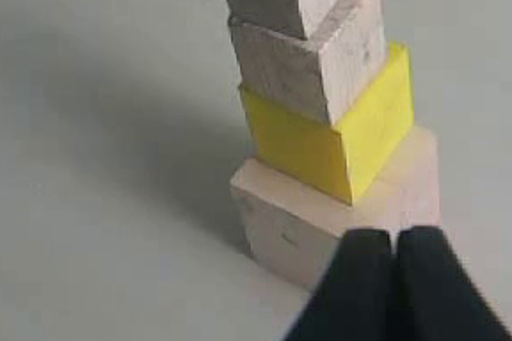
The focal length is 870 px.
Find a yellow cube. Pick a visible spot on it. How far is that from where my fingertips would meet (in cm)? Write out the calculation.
Where the fingertips would meet: at (394, 297), depth: about 12.0 cm
Yellow cube: at (340, 158), depth: about 41.2 cm
Forward = object depth - fingertip depth = 41.2 - 12.0 = 29.2 cm
Right of the fingertips: about -2.2 cm
Down from the fingertips: about 1.7 cm
Straight-line distance = sqrt(forward^2 + right^2 + down^2) = sqrt(29.2^2 + (-2.2)^2 + 1.7^2) = 29.3 cm
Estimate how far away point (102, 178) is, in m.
0.574
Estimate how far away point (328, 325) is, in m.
0.089
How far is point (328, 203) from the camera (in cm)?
44.1
